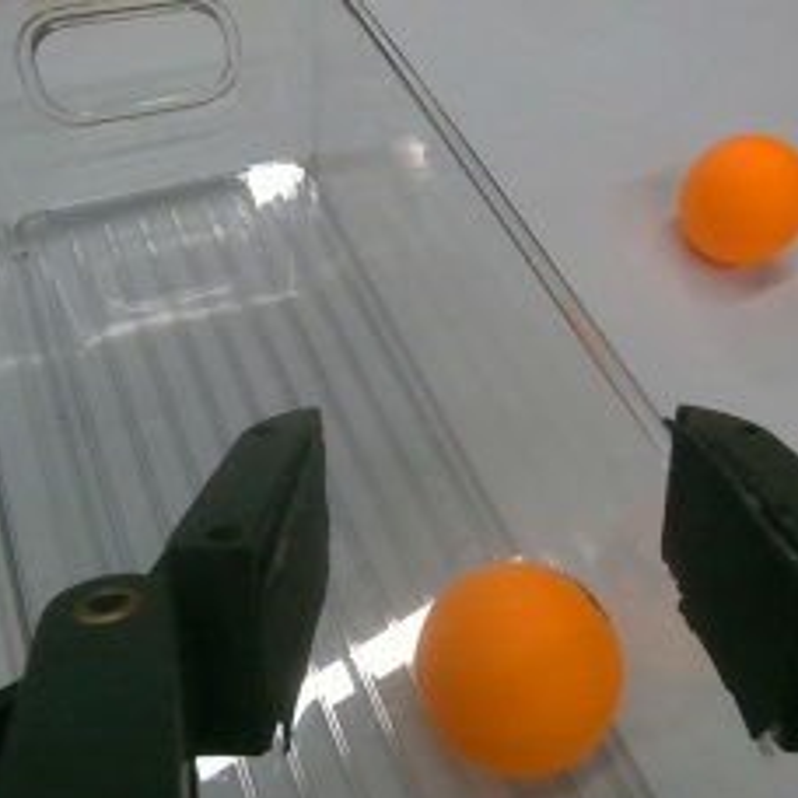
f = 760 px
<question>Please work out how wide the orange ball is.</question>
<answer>roughly 41 mm</answer>
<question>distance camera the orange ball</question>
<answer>Looks like 140 mm.</answer>
